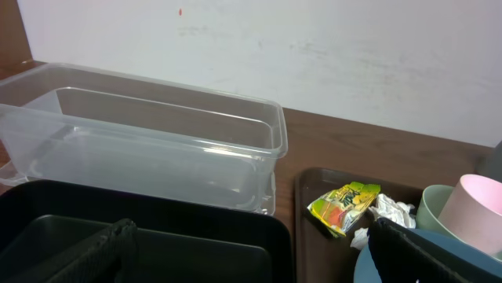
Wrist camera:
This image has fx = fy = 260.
Q: For the pink cup at pixel (471, 212) to come late in a sideways sweep across the picture, which side should the sweep start on, left or right?
(1) left
(2) right
A: 1
Q: If the robot turned its wrist camera as little as possible so that the pink cup at pixel (471, 212) ended up dead centre, would it turn left or right?
(1) right
(2) left
A: 1
